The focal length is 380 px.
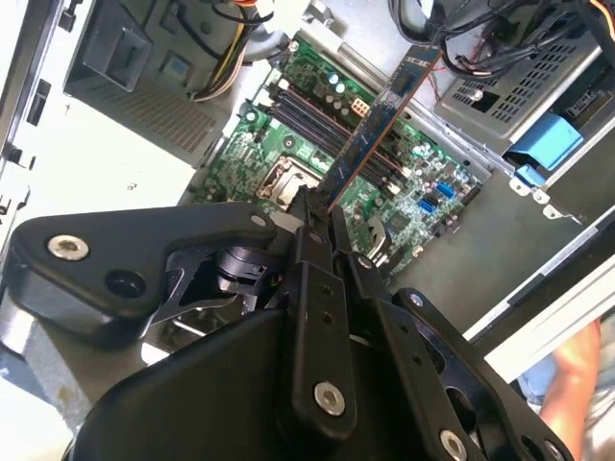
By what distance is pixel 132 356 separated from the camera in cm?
6.6

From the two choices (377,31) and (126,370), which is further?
(377,31)

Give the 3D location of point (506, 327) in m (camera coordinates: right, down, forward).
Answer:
(0.151, 0.074, 0.285)

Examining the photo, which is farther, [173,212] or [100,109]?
[100,109]

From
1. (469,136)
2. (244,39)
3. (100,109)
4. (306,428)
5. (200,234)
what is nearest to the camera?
(306,428)

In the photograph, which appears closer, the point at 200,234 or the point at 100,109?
the point at 200,234

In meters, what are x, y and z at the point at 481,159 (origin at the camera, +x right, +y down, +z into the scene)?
(0.184, -0.073, 0.397)

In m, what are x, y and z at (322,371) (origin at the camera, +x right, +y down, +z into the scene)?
(0.003, 0.025, 0.068)

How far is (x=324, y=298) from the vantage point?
0.089 meters

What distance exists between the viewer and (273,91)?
0.333 metres

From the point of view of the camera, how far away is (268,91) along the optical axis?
13.30 inches

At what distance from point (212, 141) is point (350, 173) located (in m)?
0.165

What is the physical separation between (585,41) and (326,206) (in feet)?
0.665

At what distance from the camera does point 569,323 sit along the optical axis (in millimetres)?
536

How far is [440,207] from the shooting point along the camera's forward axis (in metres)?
0.409

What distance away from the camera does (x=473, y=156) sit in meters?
0.394

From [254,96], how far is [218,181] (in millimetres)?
92

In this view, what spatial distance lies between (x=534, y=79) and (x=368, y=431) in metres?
0.271

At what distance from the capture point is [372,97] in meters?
0.351

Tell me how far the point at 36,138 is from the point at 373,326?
21.9cm

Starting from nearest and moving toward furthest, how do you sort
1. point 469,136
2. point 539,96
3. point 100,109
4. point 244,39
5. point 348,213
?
point 100,109 < point 539,96 < point 469,136 < point 244,39 < point 348,213

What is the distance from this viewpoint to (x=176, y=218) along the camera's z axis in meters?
0.091

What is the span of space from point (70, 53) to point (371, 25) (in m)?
0.249
